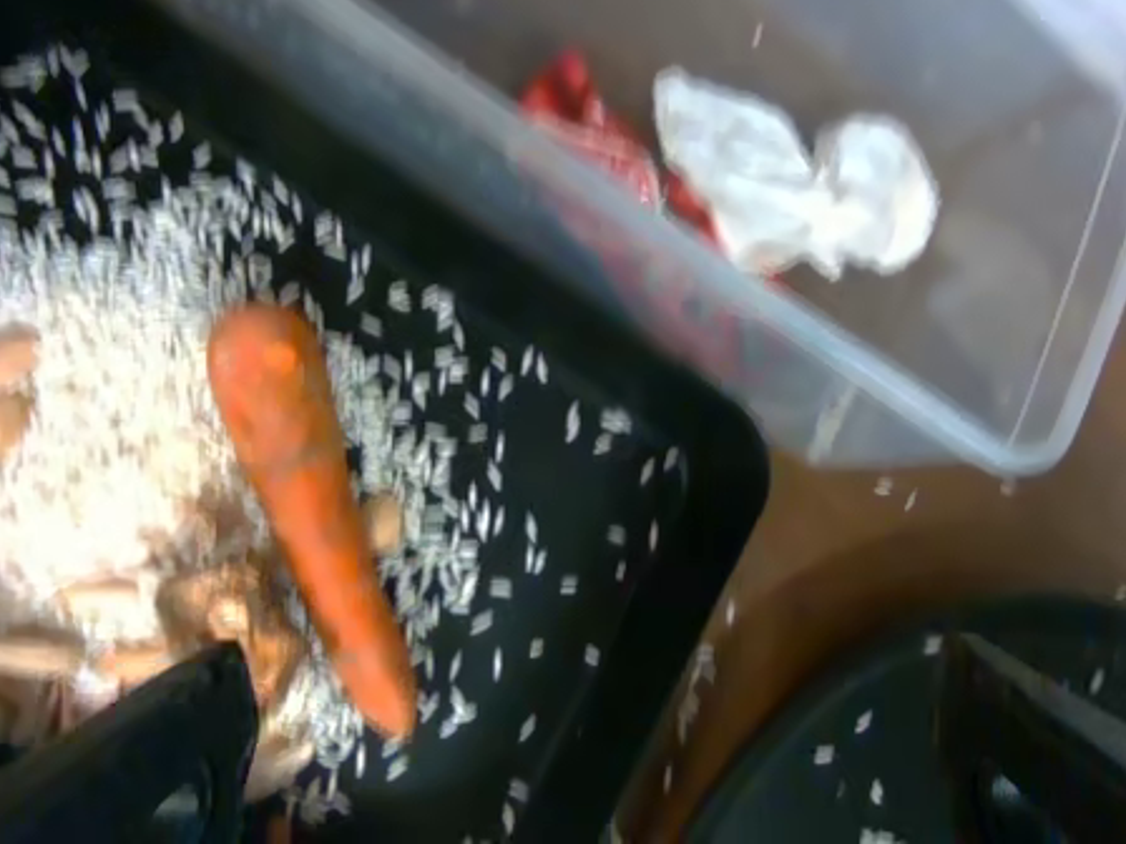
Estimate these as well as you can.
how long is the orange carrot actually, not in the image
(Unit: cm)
12.1 cm.
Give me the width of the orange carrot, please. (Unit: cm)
2.4 cm.
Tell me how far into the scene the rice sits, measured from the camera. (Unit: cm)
22.6 cm.
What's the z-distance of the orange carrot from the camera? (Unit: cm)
22.2 cm.
